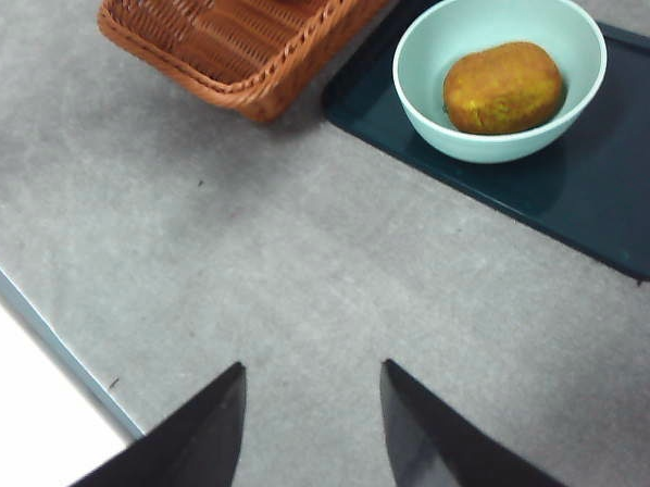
Operator: Give the along-axis distance from the fingertip plane to the brownish-orange fruit. Reply in plain English.
Robot: 8.4 inches from the fingertips.
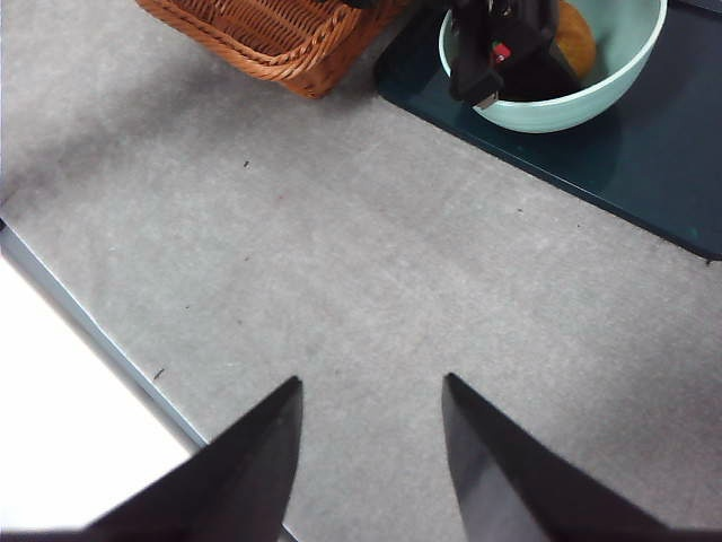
Operator: Give the along-axis distance from the fingertip plane to the mint-teal bowl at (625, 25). Reply in plain English.
Robot: 8.9 inches from the fingertips.
